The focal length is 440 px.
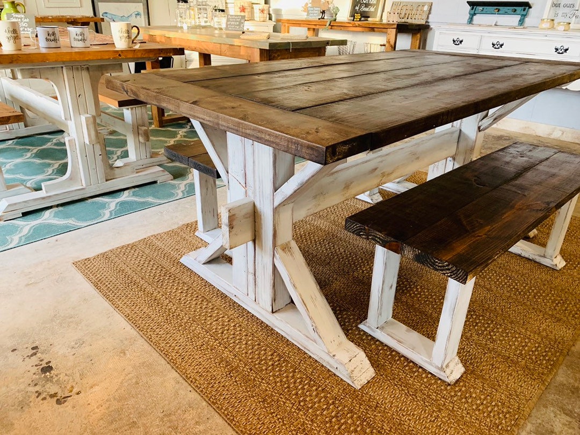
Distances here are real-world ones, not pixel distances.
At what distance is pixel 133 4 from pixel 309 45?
12.7 feet

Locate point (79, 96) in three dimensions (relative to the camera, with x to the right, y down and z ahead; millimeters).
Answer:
(-1035, -595, 2186)

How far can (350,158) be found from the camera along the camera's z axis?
9.06ft

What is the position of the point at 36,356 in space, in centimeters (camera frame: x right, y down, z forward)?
(-73, 40, 129)

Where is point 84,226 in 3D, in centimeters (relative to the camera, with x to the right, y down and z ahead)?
(-95, 4, 206)

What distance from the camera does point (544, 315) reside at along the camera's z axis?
4.97 feet

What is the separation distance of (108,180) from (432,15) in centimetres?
334

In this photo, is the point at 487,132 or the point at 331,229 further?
the point at 487,132

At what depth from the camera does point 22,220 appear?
211 centimetres

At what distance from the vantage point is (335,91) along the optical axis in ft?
4.07

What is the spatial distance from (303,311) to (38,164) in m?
2.33

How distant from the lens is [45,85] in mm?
5293

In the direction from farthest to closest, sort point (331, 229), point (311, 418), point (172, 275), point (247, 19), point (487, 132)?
1. point (247, 19)
2. point (487, 132)
3. point (331, 229)
4. point (172, 275)
5. point (311, 418)

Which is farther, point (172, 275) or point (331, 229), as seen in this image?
point (331, 229)

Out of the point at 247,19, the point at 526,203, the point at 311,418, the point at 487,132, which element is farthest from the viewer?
the point at 247,19

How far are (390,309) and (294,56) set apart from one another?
79.4 inches

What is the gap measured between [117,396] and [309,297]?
57 cm

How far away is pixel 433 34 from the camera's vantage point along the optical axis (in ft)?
13.7

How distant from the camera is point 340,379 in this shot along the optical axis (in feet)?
4.03

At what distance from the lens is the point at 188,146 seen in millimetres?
1798

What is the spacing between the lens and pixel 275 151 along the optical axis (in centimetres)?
117

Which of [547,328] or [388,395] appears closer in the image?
[388,395]

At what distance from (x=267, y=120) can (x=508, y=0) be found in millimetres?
3694
